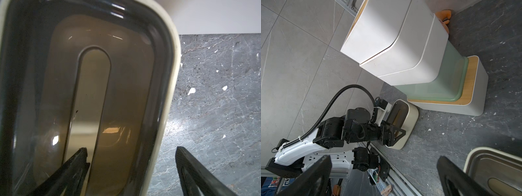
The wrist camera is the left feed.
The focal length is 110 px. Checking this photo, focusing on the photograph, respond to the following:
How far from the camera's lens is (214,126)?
0.551 ft

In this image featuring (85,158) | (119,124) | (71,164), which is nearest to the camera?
(71,164)

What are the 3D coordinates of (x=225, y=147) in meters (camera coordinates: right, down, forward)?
(0.152, 0.073, 0.176)

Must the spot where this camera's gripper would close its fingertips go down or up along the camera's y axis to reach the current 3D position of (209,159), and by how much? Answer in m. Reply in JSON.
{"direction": "down", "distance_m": 0.045}

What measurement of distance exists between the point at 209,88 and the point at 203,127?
55mm

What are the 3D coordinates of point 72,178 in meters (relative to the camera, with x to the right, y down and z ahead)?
(-0.041, 0.054, 0.080)

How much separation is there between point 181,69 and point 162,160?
0.127 metres

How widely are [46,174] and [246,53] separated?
1.044 feet

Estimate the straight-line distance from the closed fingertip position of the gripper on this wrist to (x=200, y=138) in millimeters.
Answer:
128

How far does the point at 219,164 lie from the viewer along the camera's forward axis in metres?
0.180

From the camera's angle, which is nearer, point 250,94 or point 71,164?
point 71,164

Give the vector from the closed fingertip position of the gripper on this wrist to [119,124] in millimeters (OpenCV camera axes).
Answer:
(-16, -14, 50)

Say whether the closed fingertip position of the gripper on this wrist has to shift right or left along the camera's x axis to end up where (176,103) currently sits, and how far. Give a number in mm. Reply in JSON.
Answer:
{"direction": "right", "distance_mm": 64}

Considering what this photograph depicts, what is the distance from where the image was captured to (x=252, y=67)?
15.9 centimetres

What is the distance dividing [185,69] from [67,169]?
0.528ft

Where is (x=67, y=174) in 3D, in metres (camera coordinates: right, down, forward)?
(-0.040, 0.046, 0.072)

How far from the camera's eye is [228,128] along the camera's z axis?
171mm

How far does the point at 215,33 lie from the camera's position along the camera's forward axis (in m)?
0.144

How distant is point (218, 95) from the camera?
0.161 m

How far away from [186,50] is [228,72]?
0.237 ft

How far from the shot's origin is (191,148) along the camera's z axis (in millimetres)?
170

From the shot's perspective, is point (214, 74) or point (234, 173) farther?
point (234, 173)

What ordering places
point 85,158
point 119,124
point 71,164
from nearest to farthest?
point 71,164 < point 85,158 < point 119,124

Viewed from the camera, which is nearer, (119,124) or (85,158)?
(85,158)

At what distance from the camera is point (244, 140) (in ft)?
0.582

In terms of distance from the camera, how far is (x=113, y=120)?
14.6cm

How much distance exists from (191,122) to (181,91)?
0.047 meters
